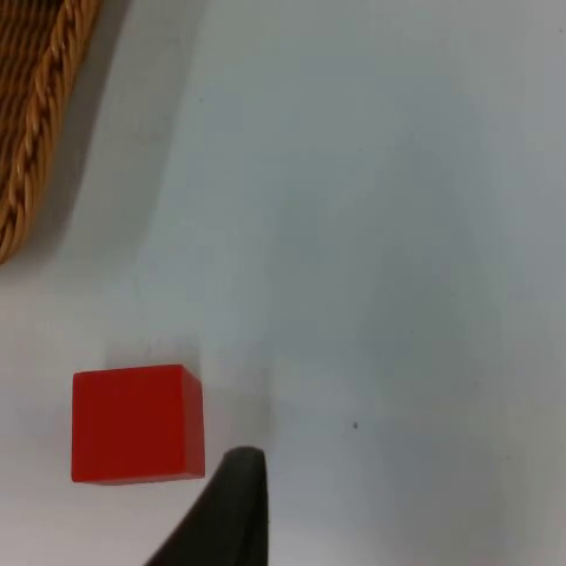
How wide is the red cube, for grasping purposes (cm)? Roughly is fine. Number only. 6
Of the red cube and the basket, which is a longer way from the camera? basket
